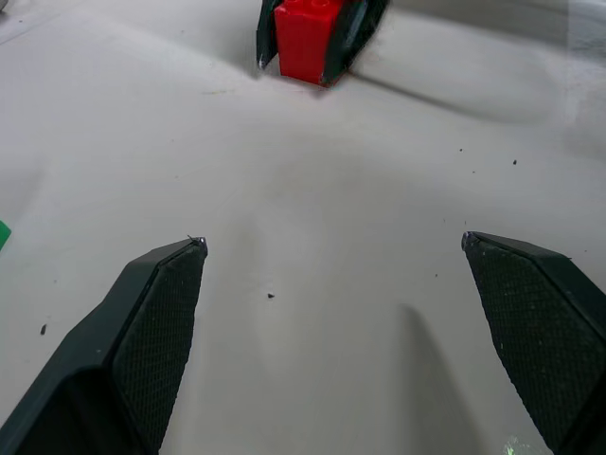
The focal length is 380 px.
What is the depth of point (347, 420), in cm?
10.8
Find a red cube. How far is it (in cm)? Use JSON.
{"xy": [305, 41], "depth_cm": 19.0}
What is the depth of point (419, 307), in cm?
12.6
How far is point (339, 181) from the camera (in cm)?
16.3
